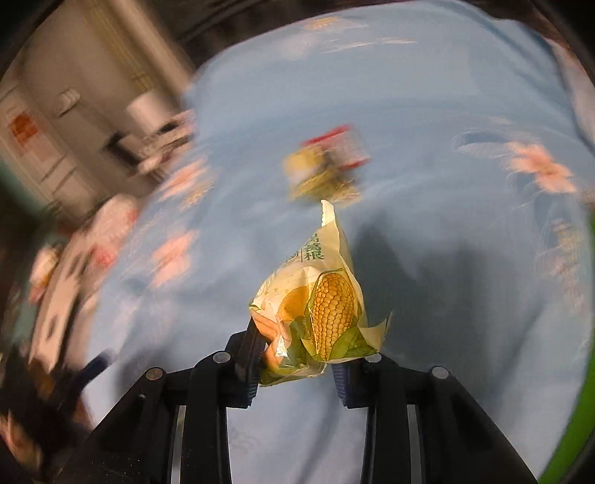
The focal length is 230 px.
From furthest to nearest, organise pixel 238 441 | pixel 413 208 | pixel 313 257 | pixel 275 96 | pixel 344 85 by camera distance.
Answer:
pixel 275 96
pixel 344 85
pixel 413 208
pixel 238 441
pixel 313 257

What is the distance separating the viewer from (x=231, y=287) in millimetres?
215

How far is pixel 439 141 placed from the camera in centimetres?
21.5

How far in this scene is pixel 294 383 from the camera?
14.4cm

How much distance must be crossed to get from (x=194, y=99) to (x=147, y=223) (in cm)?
36.0

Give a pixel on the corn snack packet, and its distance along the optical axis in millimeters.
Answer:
(327, 309), 79 millimeters

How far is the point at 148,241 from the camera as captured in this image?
33.2cm

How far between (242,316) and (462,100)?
45.0 centimetres

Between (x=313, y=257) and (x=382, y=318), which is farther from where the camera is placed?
(x=382, y=318)

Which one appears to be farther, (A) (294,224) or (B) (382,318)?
(A) (294,224)

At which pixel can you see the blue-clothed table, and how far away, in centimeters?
(446,335), 12.2 centimeters

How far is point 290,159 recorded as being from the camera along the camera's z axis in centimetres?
21.2

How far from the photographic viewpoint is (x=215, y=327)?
0.20 meters

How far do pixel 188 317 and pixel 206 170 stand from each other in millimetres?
280

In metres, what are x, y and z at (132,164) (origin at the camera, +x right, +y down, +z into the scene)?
(-0.929, -0.507, 0.989)

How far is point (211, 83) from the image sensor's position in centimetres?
43.9

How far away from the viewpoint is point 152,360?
0.20 m

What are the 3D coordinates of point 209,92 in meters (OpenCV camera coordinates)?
(-0.223, -0.415, 0.451)

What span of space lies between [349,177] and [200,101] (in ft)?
1.64
